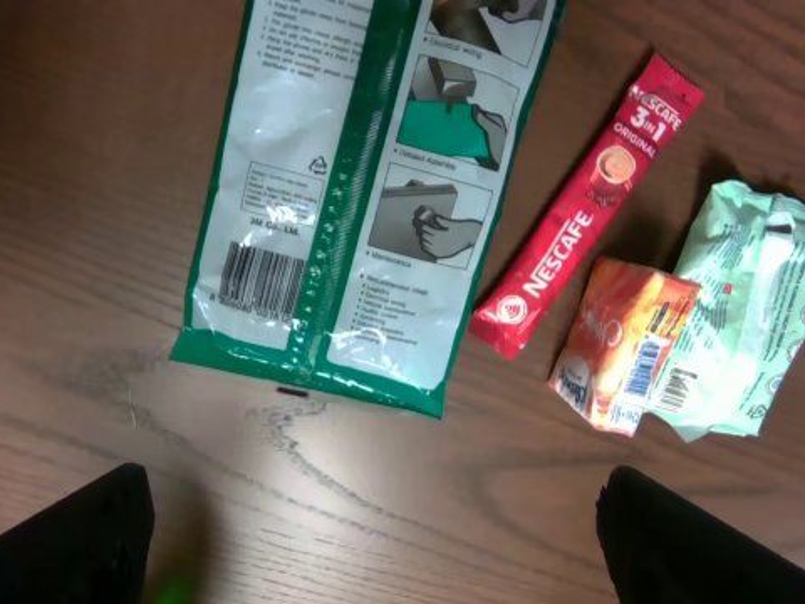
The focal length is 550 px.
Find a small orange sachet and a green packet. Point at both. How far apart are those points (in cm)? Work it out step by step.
Small orange sachet: at (638, 302), depth ~ 23.2 cm
Green packet: at (384, 86), depth ~ 23.7 cm
Gap across the image ~ 14.3 cm
Depth gap = 23.7 - 23.2 = 0.5 cm
Total distance = sqrt(gap across the image**2 + depth gap**2) = sqrt(14.3**2 + 0.5**2) = 14.3 cm
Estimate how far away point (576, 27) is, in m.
0.251
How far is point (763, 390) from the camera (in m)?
0.269
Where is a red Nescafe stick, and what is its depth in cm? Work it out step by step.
Position in the image: (663, 99)
Edge pixels: (487, 341), (680, 74)
Apparent size = sqrt((680 - 487)**2 + (341 - 74)**2) = 329 px
Actual size ~ 15.5 cm
Distance from the camera = focal length * actual size / apparent size = 550 * 15.5 / 329 = 25.9 cm
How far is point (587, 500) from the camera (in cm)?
31.1
